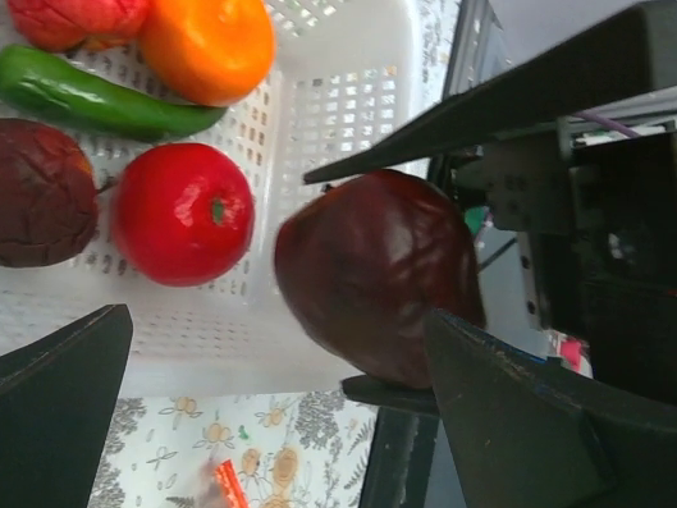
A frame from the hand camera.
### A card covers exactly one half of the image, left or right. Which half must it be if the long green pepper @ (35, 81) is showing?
right

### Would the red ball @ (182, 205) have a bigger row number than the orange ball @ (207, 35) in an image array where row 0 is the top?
yes

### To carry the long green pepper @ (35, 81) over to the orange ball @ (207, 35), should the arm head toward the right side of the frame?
yes

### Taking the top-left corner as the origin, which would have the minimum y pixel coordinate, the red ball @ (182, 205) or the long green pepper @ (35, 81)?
the long green pepper

